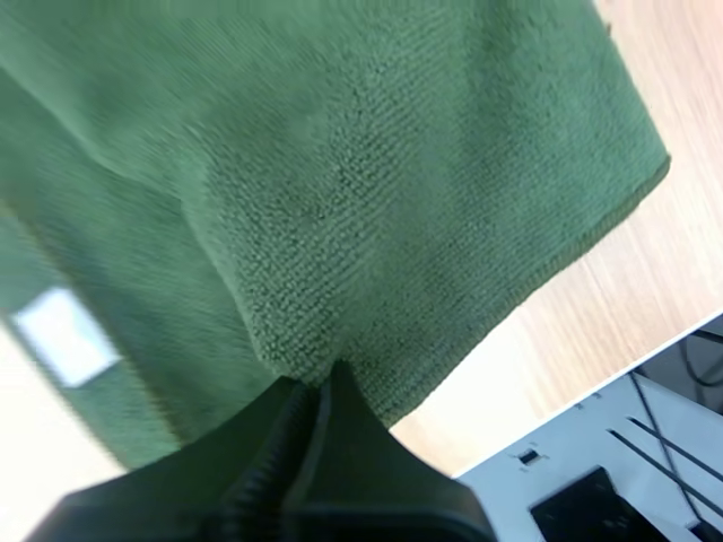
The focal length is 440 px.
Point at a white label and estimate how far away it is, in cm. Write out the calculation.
Pixel: (63, 334)
Opposite edges: (36, 298), (94, 376)
Span in pixels = √((94 - 36)² + (376 - 298)²) = 97 px
True span ≈ 3.7 cm
Depth = focal length · true span / span in pixels = 440 · 3.7 / 97 = 16.8 cm
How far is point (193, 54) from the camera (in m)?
0.15
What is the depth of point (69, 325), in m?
0.17
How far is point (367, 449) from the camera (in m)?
0.07
